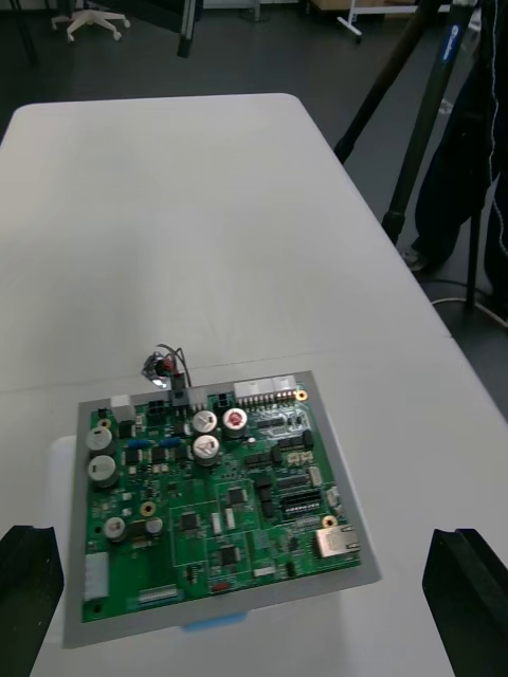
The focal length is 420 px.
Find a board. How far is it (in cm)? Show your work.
Pixel: (267, 492)
Opposite edges: (86, 516), (329, 465)
Span in pixels = √((329 - 86)² + (516 - 465)²) = 248 px
True span ≈ 17.1 cm
Distance from the camera = focal length · true span / span in pixels = 420 · 17.1 / 248 = 29.0 cm
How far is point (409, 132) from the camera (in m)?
2.766
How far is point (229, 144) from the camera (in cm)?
93.5
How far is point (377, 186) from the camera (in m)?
2.308
